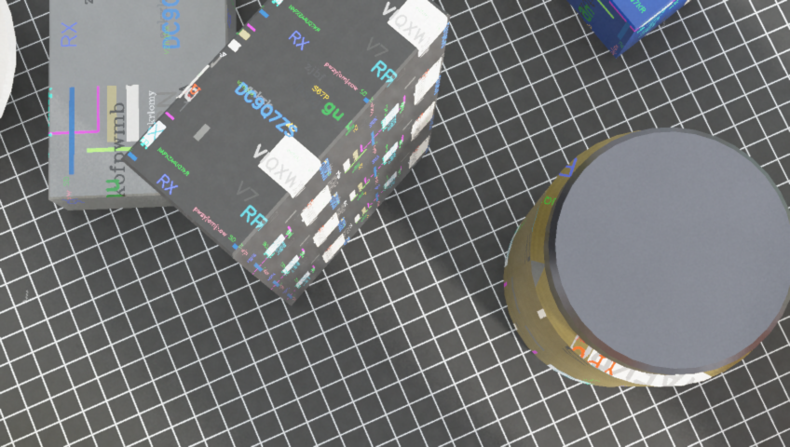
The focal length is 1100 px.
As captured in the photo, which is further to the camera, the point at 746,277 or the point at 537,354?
the point at 537,354

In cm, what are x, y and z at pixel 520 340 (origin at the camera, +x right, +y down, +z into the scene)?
(5.2, 4.9, 46.2)

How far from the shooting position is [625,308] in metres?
0.349

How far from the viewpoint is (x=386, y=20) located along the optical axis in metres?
0.301

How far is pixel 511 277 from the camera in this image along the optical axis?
1.408 ft

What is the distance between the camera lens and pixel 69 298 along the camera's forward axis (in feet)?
1.522

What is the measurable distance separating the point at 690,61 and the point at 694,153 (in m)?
0.137

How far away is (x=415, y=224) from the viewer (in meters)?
0.469

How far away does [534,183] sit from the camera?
0.472 m

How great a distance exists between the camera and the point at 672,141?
1.171 ft

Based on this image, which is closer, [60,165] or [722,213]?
[722,213]

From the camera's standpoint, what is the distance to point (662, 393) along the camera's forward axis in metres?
0.459

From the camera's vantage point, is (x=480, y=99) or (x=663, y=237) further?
(x=480, y=99)

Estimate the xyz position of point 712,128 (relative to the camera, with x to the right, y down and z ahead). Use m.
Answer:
(0.137, -0.041, 0.476)

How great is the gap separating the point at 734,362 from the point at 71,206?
269mm

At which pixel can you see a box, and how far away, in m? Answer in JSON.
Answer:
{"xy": [299, 130], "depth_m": 0.296}

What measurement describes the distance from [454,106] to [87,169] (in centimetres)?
15.6

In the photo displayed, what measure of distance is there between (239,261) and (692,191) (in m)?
0.149
